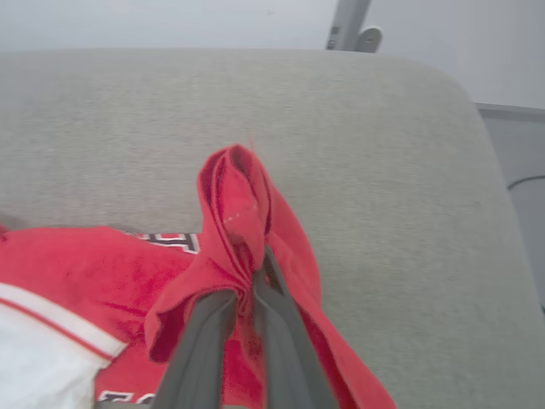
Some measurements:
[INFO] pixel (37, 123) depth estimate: 261 mm.
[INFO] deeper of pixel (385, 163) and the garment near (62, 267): Pixel (385, 163).
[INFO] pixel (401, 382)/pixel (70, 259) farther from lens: Pixel (401, 382).
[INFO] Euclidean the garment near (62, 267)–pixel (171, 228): 84 mm.
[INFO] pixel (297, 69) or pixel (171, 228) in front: Pixel (171, 228).
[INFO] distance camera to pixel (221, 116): 286 mm.
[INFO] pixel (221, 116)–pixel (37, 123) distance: 195 mm.
